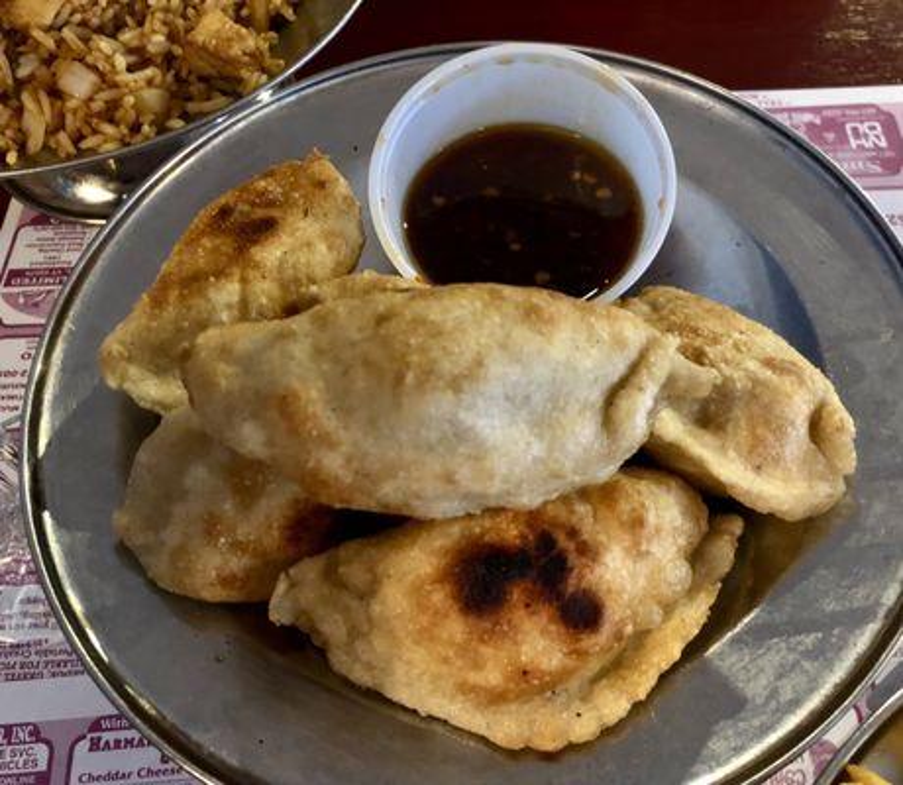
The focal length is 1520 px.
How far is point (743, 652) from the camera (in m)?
0.308
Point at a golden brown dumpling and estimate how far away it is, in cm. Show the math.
Position in the image: (436, 395)
Endpoints: (193, 399), (684, 391)
Apparent size = √((684 - 193)² + (399 - 391)²) = 491 px
True size ≈ 8.9 cm
Distance from the camera = focal length · true size / apparent size = 1520 · 8.9 / 491 = 27.6 cm
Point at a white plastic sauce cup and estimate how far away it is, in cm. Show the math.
Position in the image: (523, 103)
Endpoints: (381, 130), (668, 142)
Apparent size = √((668 - 381)² + (142 - 130)²) = 287 px
True size ≈ 6.7 cm
Distance from the camera = focal length · true size / apparent size = 1520 · 6.7 / 287 = 35.5 cm
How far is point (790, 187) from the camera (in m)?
0.355
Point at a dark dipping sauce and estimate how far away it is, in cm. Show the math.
Position in the image: (525, 210)
Endpoints: (405, 207), (640, 216)
Apparent size = √((640 - 405)² + (216 - 207)²) = 235 px
True size ≈ 5.5 cm
Distance from the camera = focal length · true size / apparent size = 1520 · 5.5 / 235 = 35.6 cm
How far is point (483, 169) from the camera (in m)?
0.363
